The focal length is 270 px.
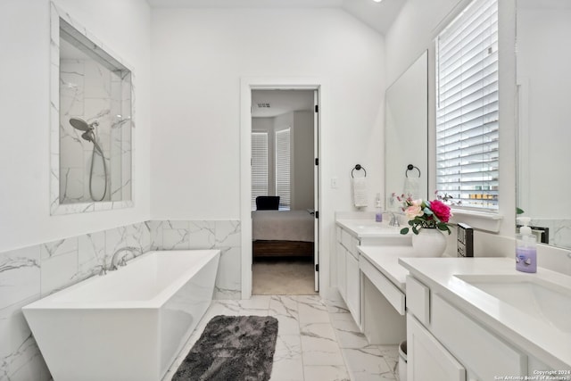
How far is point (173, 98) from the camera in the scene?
2861mm

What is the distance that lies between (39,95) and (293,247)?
3289 millimetres

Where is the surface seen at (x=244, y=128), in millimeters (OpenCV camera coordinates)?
(-442, -656, 2857)

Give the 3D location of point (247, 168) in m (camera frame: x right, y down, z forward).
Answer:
(-0.40, -0.24, 2.86)

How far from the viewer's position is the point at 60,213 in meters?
1.70

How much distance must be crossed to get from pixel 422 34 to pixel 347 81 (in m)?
0.88

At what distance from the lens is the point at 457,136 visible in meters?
1.68

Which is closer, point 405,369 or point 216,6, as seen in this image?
point 405,369

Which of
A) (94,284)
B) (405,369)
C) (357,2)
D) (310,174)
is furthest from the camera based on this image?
(310,174)

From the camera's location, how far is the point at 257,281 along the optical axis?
3.34 metres

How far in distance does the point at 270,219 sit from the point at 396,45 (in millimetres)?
2729

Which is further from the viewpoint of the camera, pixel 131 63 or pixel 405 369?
pixel 131 63

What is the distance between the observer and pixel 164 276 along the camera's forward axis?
8.39ft

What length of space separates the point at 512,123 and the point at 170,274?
109 inches

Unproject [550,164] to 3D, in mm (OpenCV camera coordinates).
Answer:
(1024, -100, 1038)

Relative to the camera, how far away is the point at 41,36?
5.16 ft

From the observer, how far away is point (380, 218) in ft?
8.93

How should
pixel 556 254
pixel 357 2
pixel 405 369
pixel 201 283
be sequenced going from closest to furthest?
pixel 556 254
pixel 405 369
pixel 201 283
pixel 357 2

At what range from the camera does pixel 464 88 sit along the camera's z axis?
5.28ft

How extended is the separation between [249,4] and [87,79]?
1.76 meters

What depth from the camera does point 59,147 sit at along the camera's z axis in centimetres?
171

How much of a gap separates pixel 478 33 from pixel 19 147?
8.54 ft

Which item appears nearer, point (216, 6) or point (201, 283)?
point (201, 283)
